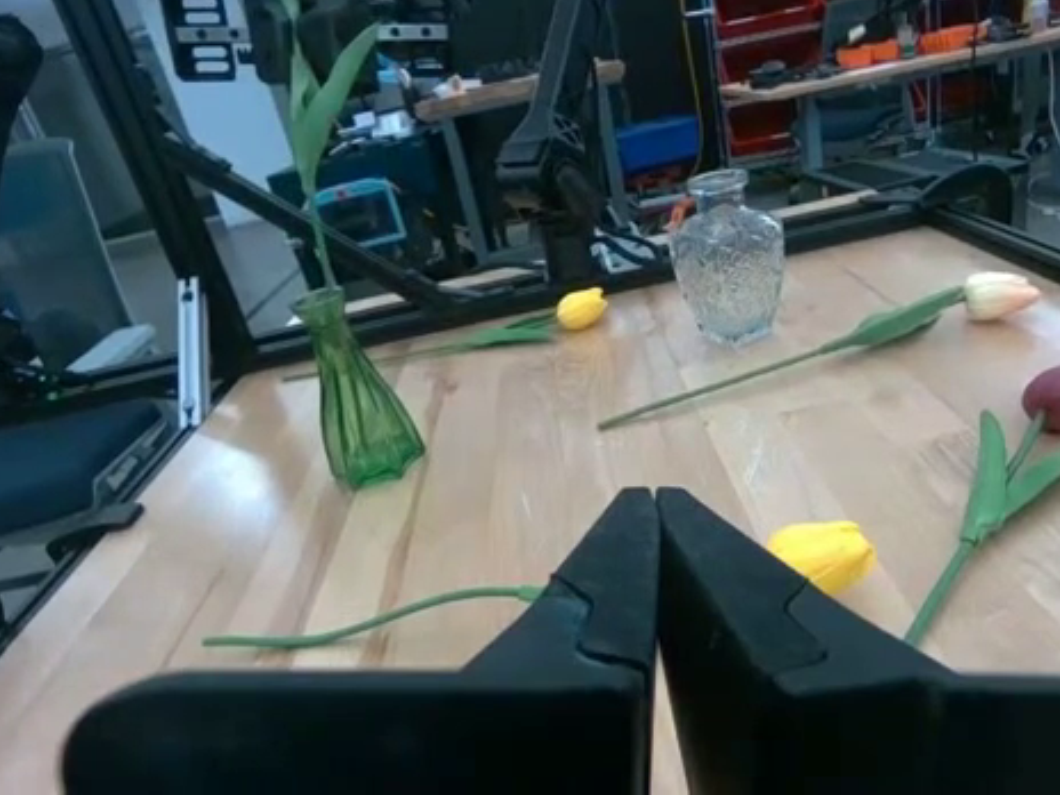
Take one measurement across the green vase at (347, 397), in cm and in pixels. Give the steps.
True size ≈ 13.1 cm
Edge pixels: (299, 301), (388, 478)
Size in pixels = √((388 − 299)² + (478 − 301)²) = 198 px
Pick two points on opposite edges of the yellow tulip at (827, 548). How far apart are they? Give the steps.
True size ≈ 3.4 cm
Edge pixels: (795, 524), (862, 575)
Size in pixels = √((862 − 795)² + (575 − 524)²) = 84 px
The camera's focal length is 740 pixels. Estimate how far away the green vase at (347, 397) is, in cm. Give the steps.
Depth = focal length × true size ÷ size in pixels = 740 × 13.1 ÷ 198 = 49.0 cm
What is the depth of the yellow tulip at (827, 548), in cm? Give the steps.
Depth = focal length × true size ÷ size in pixels = 740 × 3.4 ÷ 84 = 30.0 cm
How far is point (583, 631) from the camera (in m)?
0.063
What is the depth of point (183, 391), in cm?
67.8
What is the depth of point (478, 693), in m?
0.034
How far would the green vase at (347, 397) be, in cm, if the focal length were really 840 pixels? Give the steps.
Depth = focal length × true size ÷ size in pixels = 840 × 13.1 ÷ 198 = 55.6 cm
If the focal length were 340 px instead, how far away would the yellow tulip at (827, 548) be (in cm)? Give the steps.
Depth = focal length × true size ÷ size in pixels = 340 × 3.4 ÷ 84 = 13.8 cm
